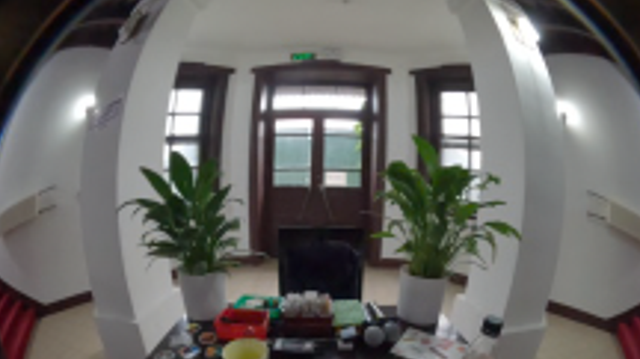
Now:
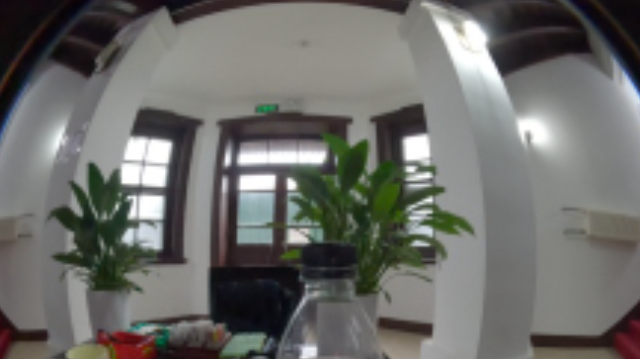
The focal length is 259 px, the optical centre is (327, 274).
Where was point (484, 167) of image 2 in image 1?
[528, 161]
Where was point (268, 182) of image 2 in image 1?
[304, 126]
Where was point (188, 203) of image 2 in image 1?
[224, 149]
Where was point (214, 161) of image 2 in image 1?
[250, 109]
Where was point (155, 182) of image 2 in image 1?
[187, 131]
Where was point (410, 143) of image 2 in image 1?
[448, 98]
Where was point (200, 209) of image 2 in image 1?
[236, 154]
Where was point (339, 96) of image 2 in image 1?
[377, 47]
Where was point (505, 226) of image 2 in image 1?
[539, 215]
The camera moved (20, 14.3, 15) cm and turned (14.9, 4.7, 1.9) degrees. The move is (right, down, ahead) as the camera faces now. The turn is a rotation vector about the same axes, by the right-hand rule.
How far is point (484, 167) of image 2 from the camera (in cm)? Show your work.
Same point in image 1: (528, 161)
Lens distortion: too large to triangulate
Depth by eye ≈ 92.4 cm
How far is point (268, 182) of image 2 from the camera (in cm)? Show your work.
Same point in image 1: (304, 126)
Lens distortion: too large to triangulate
Depth by eye ≈ 361.4 cm
